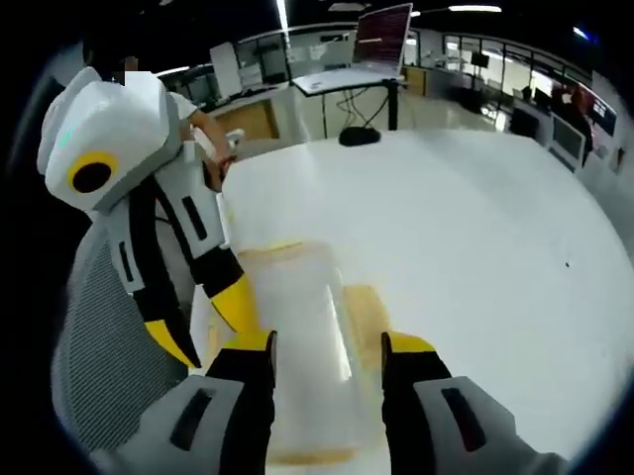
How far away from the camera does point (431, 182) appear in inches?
12.86

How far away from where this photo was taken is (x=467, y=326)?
0.565 feet

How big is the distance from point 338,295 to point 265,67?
17.792 feet

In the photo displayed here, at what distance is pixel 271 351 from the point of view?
87 millimetres

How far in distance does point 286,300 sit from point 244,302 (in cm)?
12.2

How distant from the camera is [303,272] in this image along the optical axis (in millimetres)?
247

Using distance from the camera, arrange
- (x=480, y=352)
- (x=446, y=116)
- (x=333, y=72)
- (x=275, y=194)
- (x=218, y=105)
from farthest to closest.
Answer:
(x=446, y=116) → (x=218, y=105) → (x=333, y=72) → (x=275, y=194) → (x=480, y=352)

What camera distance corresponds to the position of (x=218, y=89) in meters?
3.058

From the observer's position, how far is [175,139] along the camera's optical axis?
0.079 metres

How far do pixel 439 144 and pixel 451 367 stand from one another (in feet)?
1.561

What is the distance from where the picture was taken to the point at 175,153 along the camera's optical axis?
85 millimetres

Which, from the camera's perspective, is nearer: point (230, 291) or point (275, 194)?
point (230, 291)

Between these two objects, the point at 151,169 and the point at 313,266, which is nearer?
the point at 151,169

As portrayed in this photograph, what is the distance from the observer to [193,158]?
3.65 inches

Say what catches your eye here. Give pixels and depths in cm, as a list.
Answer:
- lid (298,327): 20.5 cm
- white table (476,227): 25.1 cm

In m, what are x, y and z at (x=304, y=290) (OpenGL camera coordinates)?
(-0.024, -0.056, -0.232)

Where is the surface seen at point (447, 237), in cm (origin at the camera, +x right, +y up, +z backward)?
(16.3, 0.3, -24.8)

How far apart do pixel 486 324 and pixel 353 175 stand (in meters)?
0.313
